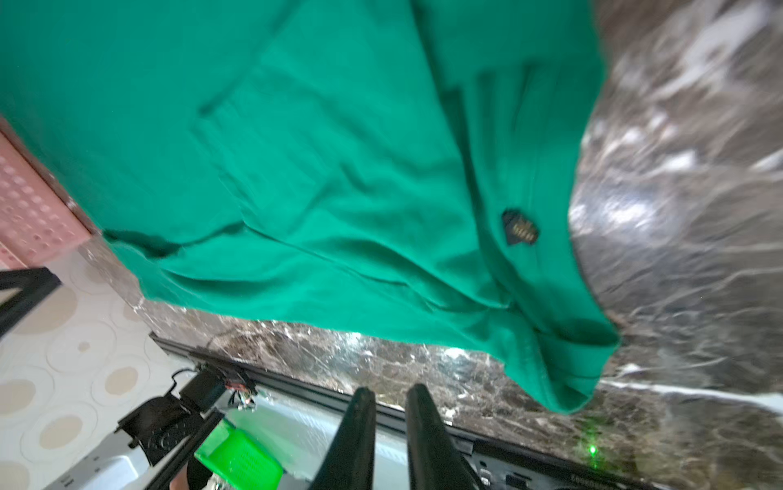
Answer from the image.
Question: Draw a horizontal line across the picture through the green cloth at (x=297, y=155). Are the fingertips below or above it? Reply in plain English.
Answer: In the picture, the fingertips are below the green cloth at (x=297, y=155).

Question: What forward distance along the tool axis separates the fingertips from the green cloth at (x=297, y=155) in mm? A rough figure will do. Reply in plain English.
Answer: 106mm along the approach axis.

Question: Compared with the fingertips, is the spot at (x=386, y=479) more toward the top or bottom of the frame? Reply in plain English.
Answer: The spot at (x=386, y=479) is closer to the bottom edge than the fingertips.

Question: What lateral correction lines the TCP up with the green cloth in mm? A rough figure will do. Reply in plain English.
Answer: About 57mm to the left, I think.

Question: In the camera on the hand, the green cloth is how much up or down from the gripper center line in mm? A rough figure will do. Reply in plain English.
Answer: Looks like 58mm up.

